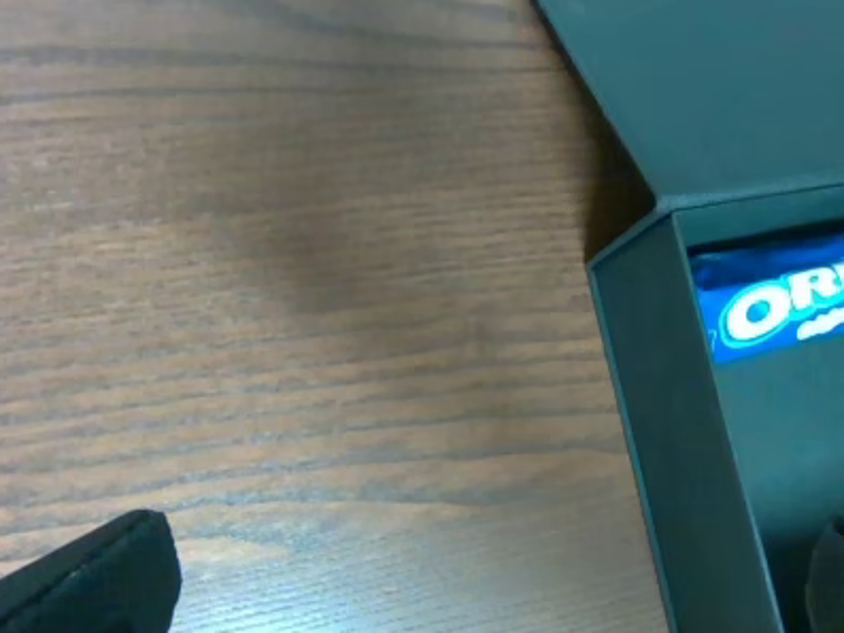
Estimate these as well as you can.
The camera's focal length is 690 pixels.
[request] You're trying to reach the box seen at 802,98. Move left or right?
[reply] right
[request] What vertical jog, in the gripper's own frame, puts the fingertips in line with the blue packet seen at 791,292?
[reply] down: 2.0 inches
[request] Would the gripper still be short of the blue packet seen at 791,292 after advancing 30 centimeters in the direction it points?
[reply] no
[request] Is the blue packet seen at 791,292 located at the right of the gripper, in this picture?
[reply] yes
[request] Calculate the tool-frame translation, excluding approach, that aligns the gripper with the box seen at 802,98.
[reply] right: 5.3 inches and up: 0.9 inches
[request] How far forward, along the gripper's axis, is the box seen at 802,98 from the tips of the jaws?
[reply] approx. 9.1 inches
